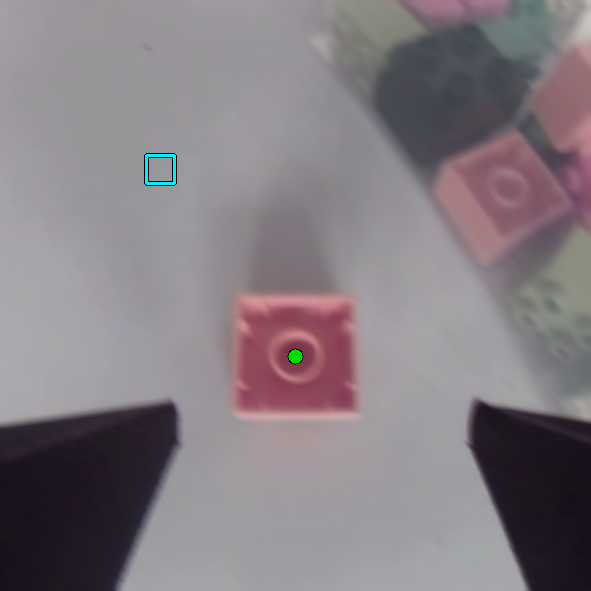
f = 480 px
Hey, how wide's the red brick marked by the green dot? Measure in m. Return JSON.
{"result_m": 0.031}
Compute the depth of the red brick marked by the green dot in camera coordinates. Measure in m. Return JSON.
{"result_m": 0.123}
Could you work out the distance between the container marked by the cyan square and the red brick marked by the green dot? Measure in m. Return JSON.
{"result_m": 0.087}
